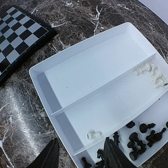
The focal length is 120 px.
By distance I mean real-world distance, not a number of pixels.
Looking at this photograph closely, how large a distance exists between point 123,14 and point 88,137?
0.355m

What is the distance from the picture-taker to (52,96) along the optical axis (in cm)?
23.9

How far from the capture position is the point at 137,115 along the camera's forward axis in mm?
202

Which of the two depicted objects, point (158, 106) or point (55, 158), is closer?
point (55, 158)

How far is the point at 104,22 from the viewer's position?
1.005ft

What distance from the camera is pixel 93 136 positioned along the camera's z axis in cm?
20.9

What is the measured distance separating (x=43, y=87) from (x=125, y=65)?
0.614ft

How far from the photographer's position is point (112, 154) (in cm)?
7.4

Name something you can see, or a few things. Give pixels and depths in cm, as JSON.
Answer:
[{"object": "lone white pawn", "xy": [94, 134], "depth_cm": 21.1}, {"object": "tray", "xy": [88, 73], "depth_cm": 25.3}]

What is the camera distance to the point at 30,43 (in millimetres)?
269

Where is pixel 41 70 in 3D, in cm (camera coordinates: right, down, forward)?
(-9.1, -2.8, 24.8)

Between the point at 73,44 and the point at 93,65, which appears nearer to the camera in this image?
the point at 93,65

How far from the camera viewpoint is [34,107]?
0.767 ft

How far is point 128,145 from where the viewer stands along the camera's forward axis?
0.197 m

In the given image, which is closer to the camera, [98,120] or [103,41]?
[98,120]

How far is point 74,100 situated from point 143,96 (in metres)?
0.147

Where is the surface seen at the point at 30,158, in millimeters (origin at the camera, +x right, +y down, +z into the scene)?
(-109, 155, 198)

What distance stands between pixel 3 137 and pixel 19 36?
0.263 metres
